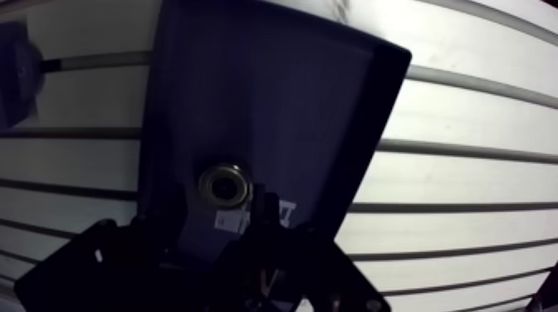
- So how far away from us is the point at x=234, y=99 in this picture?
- 18.0 centimeters
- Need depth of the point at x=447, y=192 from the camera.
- 21.7 centimeters
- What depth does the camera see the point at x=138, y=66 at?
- 17.5 centimeters
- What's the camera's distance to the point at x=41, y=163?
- 20.5 centimeters
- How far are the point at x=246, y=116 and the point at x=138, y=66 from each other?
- 7.5 centimeters
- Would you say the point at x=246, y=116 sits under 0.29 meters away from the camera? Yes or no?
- yes
